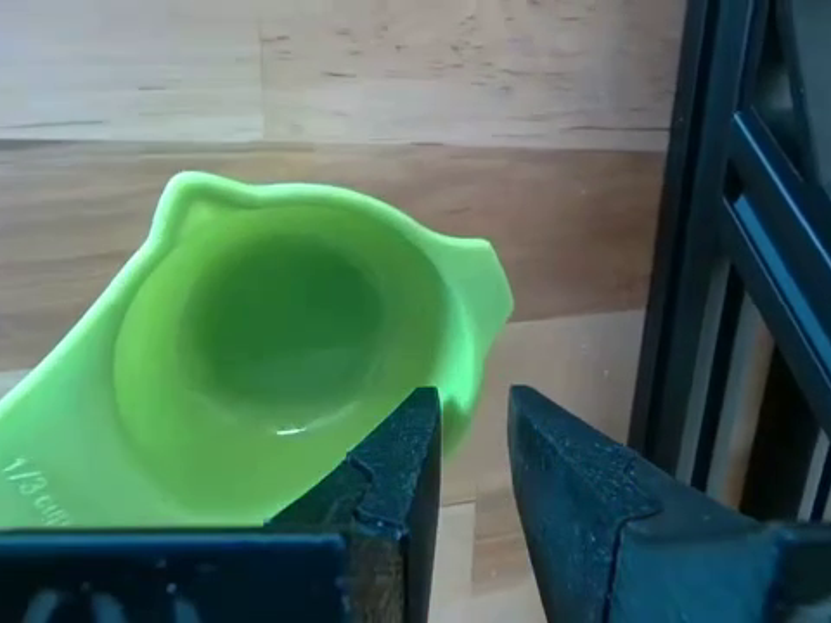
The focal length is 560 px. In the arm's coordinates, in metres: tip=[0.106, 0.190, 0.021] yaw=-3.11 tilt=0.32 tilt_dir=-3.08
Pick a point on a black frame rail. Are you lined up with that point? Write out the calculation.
Black frame rail: at (762, 260)
Where the gripper would land: (476, 405)
Error right in the image ≈ 0.075 m
Error up in the image ≈ 0.022 m
Image right, in the arm's axes = (cos(yaw), sin(yaw)) = (cos(-3.11), sin(-3.11)) = (-1.000, -0.032)
Image up, in the arm's axes = (-sin(yaw), cos(yaw)) = (0.032, -1.000)
Move = error right · image right + error up · image up = 0.075 · (-1.000, -0.032) + 0.022 · (0.032, -1.000) = (-0.074, -0.024) m
New position = tip + move = (0.106, 0.190) + (-0.074, -0.024) = (0.032, 0.166) m
Length of the move = √((-0.074)² + (-0.024)²) = 0.078 m
Lined up (within 0.02 m)? 0.078 ≥ 0.02, so no
